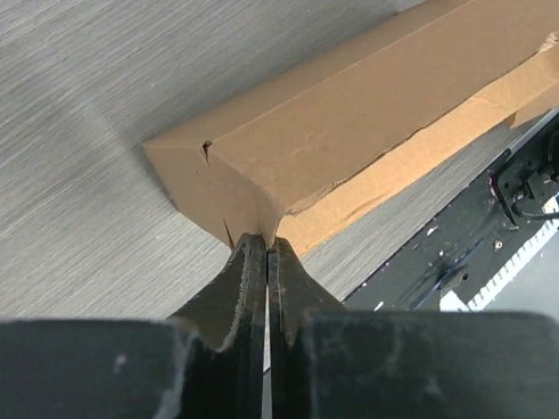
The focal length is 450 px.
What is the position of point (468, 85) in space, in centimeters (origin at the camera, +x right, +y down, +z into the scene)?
(7.8, -5.1, 18.2)

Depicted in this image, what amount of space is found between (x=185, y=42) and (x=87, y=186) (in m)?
0.13

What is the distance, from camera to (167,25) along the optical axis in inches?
12.75

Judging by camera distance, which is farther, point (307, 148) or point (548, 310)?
point (548, 310)

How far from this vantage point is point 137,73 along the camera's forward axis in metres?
0.32

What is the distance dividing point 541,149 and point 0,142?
0.51 m

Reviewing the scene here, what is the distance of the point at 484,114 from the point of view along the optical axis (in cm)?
20.2

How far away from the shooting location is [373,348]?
0.03m

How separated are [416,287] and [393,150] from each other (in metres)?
0.31

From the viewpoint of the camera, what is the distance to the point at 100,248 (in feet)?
1.08

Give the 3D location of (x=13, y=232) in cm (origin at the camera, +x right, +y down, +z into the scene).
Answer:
(-18.3, 1.6, 30.4)

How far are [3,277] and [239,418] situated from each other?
305 millimetres

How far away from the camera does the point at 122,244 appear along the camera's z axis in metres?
0.33

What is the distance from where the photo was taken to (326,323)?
0.114 feet

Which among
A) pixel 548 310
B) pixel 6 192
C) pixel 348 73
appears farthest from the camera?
pixel 548 310

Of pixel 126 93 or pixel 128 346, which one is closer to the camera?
pixel 128 346

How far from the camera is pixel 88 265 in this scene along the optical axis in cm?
32.7

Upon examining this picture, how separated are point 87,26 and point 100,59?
0.078ft

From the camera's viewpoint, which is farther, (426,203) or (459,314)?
(426,203)

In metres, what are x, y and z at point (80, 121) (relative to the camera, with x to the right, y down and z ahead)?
(-0.141, -0.062, 0.310)

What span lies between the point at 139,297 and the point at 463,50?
278mm

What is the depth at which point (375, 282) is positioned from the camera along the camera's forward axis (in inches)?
16.99

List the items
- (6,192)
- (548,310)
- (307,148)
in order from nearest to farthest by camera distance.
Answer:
(307,148) → (6,192) → (548,310)
